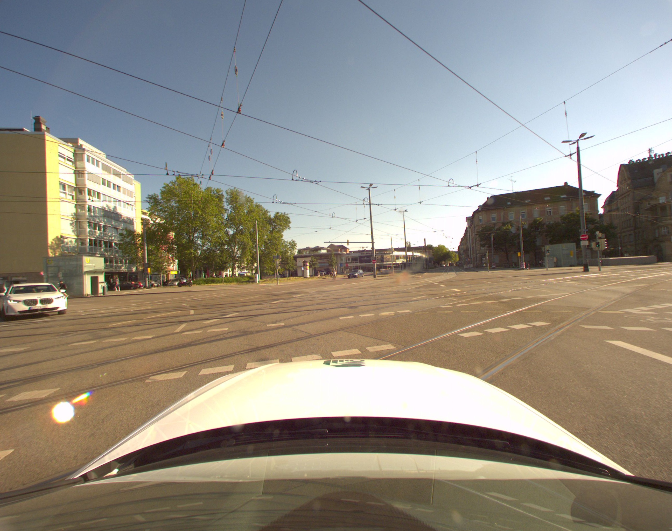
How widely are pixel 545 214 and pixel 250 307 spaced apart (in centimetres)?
7564

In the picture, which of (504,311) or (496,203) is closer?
(504,311)

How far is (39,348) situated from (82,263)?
91.2 feet

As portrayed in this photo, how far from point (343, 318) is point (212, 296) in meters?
15.4

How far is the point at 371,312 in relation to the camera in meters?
8.68

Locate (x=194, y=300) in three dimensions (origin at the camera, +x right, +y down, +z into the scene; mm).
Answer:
(-10242, 2483, 17595)

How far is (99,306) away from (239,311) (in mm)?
12900

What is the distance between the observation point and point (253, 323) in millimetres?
7728

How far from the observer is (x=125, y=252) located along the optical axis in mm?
39395

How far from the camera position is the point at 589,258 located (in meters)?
55.1

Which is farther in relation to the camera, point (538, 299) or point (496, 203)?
point (496, 203)

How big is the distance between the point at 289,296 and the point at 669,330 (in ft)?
49.5

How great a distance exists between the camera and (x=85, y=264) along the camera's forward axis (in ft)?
86.1

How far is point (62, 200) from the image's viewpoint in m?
37.7

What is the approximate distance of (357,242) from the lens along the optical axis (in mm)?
38885

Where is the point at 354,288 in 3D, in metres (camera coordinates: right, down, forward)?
(1.09, 1.92, 19.66)

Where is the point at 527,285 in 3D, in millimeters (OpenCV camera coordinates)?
(11160, 1290, 15057)

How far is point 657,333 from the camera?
15.9ft

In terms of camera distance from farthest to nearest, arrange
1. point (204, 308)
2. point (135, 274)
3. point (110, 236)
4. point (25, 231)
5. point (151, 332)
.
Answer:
point (135, 274)
point (110, 236)
point (25, 231)
point (204, 308)
point (151, 332)

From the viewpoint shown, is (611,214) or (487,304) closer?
(487,304)

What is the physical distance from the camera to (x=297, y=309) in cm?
1019

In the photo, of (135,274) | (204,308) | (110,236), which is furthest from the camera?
(135,274)

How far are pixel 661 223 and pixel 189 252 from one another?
95.7 meters
